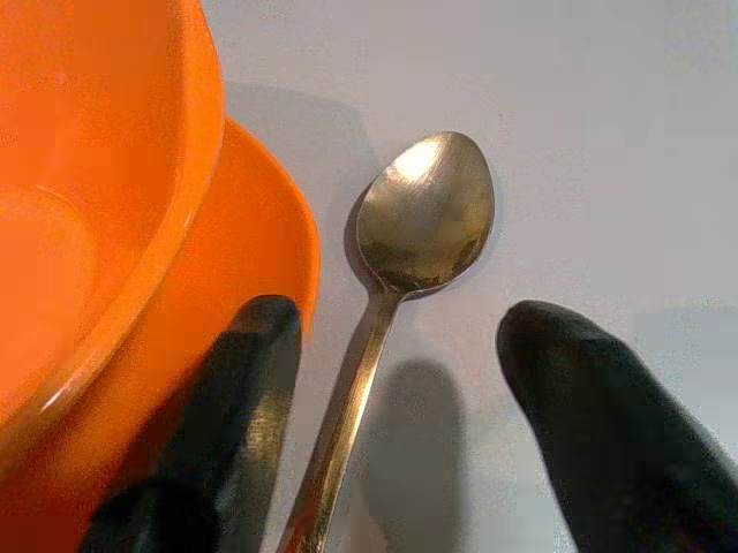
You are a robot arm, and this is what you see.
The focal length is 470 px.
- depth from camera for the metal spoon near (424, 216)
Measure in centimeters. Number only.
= 15
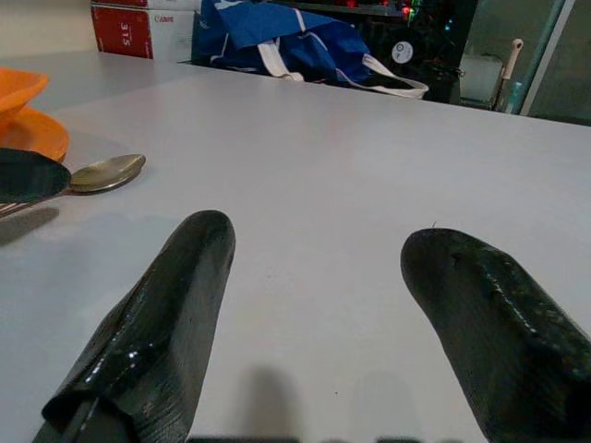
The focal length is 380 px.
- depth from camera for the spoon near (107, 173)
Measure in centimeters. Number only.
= 28
